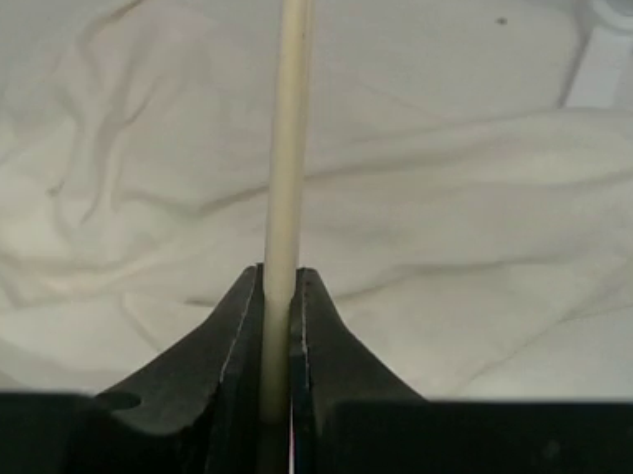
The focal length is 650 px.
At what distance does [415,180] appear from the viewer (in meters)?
0.398

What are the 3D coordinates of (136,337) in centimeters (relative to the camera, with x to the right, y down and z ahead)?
(-10.8, 6.0, 39.0)

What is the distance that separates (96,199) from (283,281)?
0.321 metres

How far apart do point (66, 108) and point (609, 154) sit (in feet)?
1.194

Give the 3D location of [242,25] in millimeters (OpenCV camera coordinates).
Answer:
(-55, -155, 467)

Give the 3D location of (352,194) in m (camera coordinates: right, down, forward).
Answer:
(0.022, -0.027, 0.398)

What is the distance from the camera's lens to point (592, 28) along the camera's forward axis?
0.450 meters

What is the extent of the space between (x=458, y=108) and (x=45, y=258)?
0.291 meters

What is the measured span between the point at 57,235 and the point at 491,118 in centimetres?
29.8

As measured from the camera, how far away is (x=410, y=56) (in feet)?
1.500

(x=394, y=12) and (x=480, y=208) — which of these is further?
(x=394, y=12)

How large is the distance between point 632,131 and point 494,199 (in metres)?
0.111

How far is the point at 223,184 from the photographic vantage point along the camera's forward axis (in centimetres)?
42.5

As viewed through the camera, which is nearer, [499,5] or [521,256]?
[521,256]

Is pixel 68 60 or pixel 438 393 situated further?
pixel 68 60

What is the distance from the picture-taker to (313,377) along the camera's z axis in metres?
0.086

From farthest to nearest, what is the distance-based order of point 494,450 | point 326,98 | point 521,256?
point 326,98
point 521,256
point 494,450

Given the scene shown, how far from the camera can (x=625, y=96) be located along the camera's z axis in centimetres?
43.5

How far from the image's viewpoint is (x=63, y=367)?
14.60 inches

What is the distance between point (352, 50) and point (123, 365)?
0.264 metres

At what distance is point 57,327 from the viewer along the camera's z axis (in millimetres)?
388

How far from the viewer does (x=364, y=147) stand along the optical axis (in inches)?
17.03

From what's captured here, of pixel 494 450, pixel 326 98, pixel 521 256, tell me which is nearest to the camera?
pixel 494 450
